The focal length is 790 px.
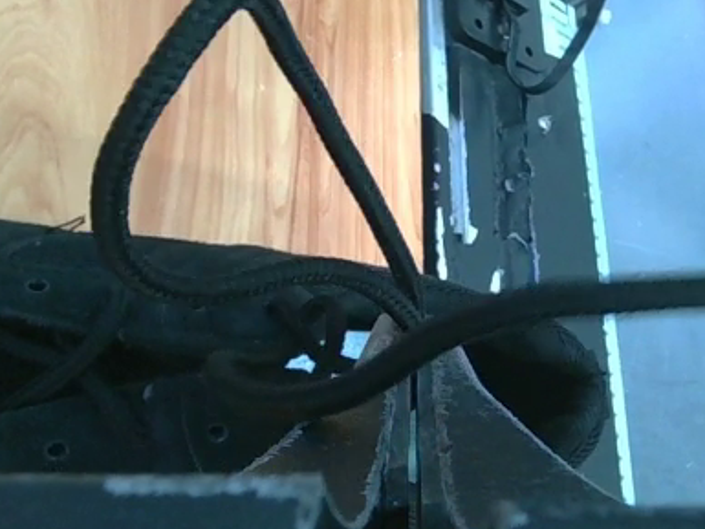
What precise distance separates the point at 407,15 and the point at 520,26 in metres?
0.080

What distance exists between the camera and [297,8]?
343mm

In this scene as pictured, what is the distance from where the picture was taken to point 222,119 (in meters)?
0.303

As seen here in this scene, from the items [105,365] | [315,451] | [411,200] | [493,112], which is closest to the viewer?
[315,451]

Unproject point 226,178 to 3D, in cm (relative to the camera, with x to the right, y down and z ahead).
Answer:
(-4.6, -3.2, 29.8)

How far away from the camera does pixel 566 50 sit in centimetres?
42.4

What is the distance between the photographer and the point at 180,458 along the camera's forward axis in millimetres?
160

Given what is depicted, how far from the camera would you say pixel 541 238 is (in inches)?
15.82

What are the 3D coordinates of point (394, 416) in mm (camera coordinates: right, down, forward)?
(5, 18, 96)

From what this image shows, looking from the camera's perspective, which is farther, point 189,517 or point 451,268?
point 451,268

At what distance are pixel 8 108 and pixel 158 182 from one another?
5.2cm

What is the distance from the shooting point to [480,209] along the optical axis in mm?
384

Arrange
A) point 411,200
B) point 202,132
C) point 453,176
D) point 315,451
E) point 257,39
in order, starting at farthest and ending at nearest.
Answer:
point 453,176 → point 411,200 → point 257,39 → point 202,132 → point 315,451

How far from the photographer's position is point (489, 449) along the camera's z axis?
0.281 feet

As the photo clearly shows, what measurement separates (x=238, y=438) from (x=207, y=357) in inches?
0.68

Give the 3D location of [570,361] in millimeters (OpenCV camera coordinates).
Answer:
(56, 25, 198)

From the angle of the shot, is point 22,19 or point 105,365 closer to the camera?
point 105,365

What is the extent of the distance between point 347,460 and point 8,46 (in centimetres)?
22.6

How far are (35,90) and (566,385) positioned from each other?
189 millimetres

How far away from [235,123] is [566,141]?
212 mm

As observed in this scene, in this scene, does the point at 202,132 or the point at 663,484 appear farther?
the point at 663,484

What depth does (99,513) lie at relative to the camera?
0.035 metres

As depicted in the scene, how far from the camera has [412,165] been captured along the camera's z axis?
1.186 ft
